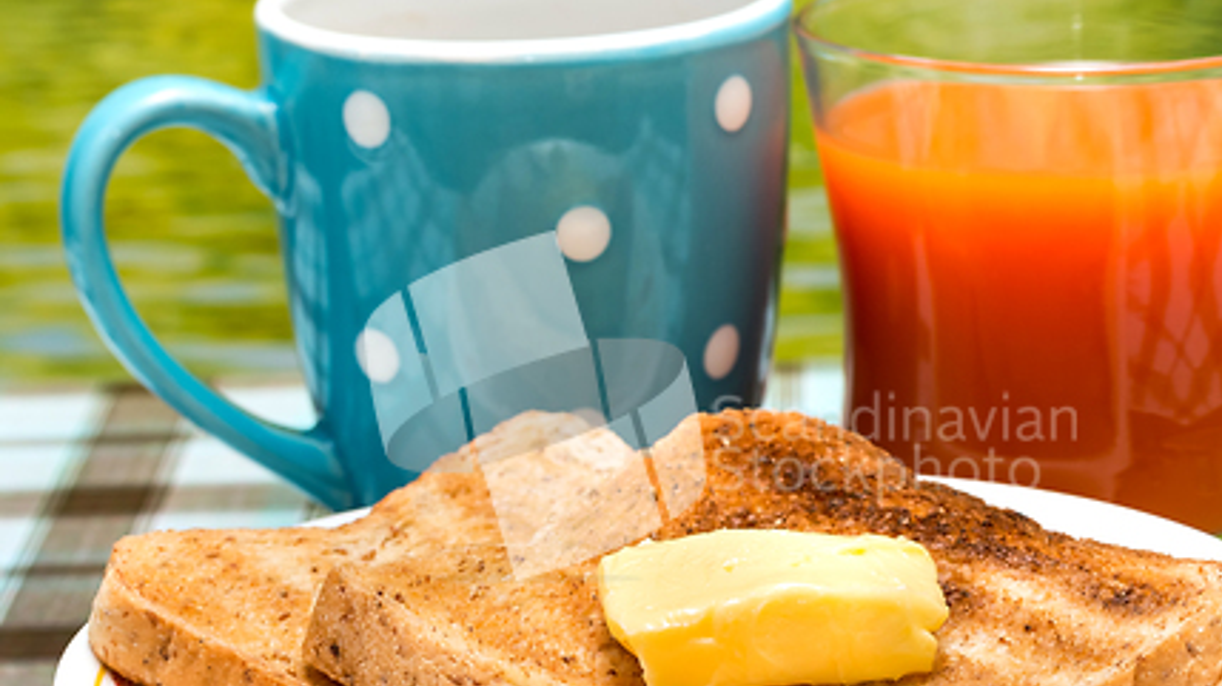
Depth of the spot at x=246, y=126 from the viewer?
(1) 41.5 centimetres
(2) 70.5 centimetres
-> 1
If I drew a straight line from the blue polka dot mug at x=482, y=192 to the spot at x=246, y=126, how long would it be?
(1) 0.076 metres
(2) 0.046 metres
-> 2
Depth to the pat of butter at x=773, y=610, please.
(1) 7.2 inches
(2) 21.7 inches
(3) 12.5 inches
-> 3
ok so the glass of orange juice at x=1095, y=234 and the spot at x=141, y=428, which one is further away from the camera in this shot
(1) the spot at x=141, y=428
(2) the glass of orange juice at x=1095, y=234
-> 1
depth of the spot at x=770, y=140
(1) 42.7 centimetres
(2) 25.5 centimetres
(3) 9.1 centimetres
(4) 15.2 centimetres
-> 1
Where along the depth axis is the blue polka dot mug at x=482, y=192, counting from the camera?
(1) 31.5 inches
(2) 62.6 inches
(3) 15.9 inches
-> 3
